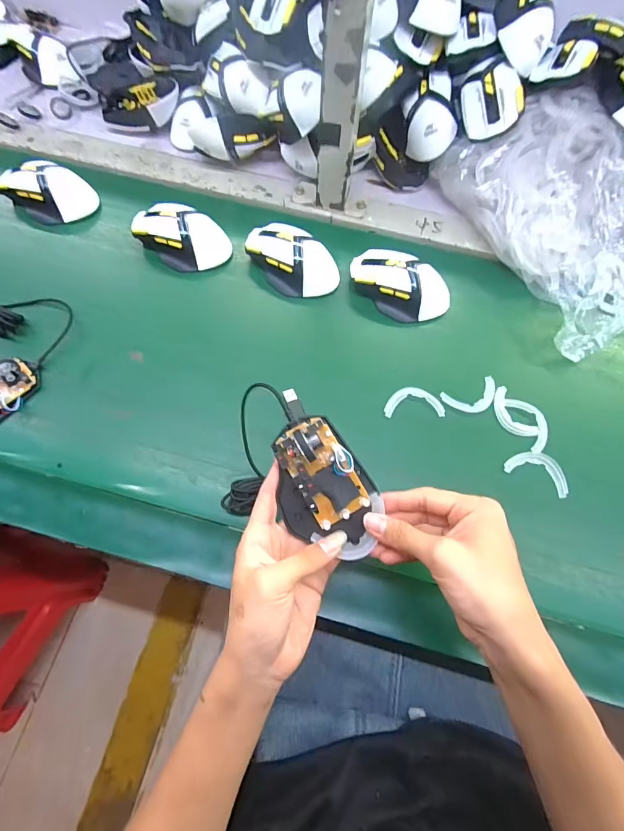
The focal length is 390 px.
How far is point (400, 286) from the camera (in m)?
0.440
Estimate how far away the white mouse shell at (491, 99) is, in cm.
45.8
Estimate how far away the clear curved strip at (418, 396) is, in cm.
42.3
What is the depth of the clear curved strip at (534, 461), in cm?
40.1
